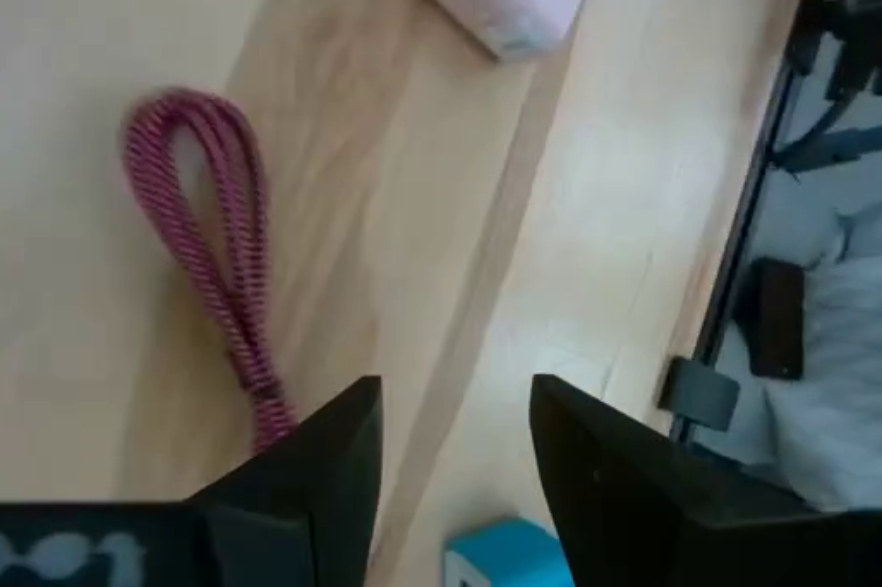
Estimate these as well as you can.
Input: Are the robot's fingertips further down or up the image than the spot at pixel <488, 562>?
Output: up
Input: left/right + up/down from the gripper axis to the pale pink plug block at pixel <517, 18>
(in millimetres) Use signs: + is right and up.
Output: (20, 79)
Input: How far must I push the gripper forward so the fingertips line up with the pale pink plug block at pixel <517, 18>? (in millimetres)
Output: 82
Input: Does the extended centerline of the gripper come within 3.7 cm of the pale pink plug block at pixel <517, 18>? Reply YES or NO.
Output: NO
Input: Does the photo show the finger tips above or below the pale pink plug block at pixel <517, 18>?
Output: below
